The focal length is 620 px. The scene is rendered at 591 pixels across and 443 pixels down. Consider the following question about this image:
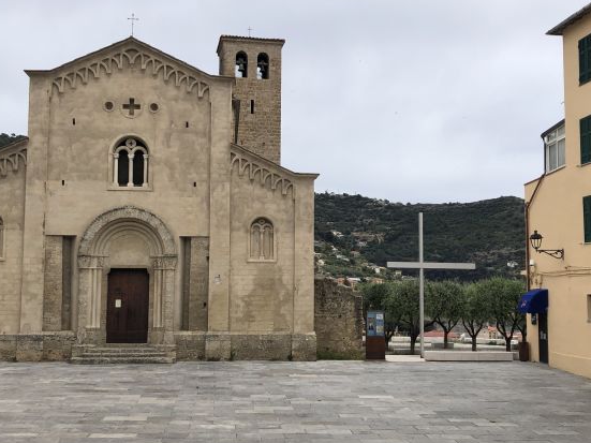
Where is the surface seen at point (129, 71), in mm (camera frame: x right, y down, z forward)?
(-6453, -5818, 24005)

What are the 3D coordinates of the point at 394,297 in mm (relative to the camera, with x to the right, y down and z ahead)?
(7393, 5729, 46713)

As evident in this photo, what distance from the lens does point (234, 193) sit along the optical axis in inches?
938

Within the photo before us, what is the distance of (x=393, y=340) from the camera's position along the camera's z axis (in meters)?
61.8

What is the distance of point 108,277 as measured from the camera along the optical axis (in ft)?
76.9

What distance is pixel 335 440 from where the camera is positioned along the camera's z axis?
431 inches

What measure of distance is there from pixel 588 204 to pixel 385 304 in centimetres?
2882

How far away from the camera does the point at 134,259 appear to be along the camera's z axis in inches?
926

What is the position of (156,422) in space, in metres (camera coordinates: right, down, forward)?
(-2.79, 4.02, 12.20)

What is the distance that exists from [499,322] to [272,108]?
2285 cm

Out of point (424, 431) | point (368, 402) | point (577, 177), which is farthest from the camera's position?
point (577, 177)

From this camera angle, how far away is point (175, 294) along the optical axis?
76.1 feet

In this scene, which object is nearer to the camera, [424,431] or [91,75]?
[424,431]

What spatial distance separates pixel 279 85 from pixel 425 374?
1986 cm

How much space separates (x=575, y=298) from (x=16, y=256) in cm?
1951

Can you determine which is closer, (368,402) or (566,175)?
(368,402)

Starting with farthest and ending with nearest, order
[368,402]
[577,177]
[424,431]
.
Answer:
1. [577,177]
2. [368,402]
3. [424,431]

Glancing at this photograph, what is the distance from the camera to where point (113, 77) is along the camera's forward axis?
23912 millimetres

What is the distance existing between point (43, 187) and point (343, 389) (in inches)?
537

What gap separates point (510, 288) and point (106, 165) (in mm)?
30520

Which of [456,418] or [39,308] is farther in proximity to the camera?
[39,308]

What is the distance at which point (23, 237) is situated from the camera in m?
22.5

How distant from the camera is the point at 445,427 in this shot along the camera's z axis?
12.2 metres
